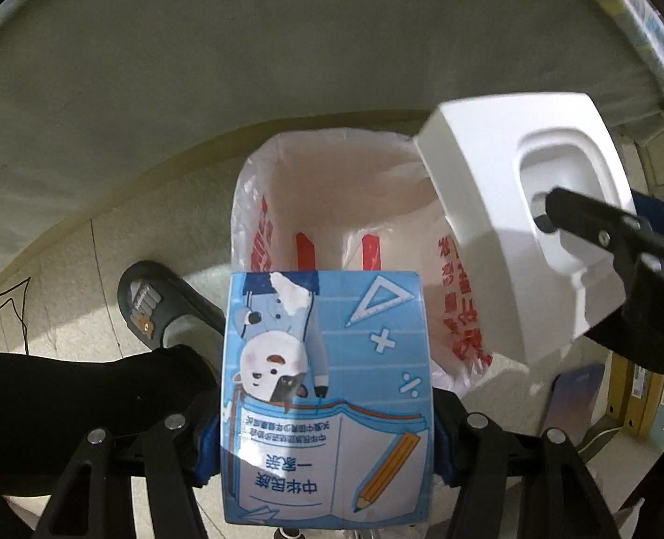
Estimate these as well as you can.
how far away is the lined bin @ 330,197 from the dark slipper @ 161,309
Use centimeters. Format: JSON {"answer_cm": 27.0}
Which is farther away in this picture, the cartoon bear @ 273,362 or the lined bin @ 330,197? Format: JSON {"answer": "lined bin"}
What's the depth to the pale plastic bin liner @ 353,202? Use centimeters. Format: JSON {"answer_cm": 33.7}
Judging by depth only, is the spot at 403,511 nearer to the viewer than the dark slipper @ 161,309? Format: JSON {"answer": true}
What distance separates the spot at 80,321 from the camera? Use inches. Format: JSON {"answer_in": 15.8}
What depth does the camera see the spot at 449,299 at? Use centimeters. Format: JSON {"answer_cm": 30.9}
